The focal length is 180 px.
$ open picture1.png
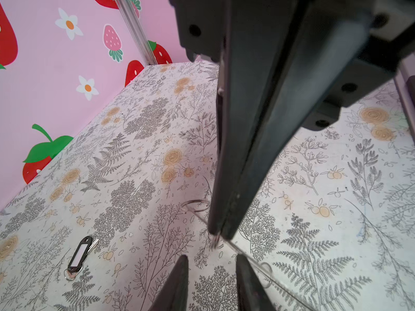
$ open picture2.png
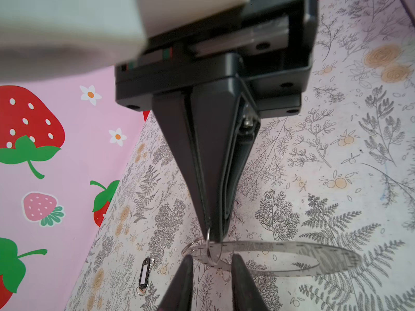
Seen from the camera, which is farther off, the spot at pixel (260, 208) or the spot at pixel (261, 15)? The spot at pixel (260, 208) is further.
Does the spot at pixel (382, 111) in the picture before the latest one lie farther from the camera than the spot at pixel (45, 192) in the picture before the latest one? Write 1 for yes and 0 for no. 0
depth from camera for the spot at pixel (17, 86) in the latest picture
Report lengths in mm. Approximately 475 millimetres.
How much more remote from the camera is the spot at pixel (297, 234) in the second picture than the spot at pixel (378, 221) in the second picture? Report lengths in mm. About 38 millimetres further away.
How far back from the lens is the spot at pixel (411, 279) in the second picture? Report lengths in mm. It's roughly 141 millimetres from the lens.
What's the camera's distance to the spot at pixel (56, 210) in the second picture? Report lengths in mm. Depth: 488 millimetres.
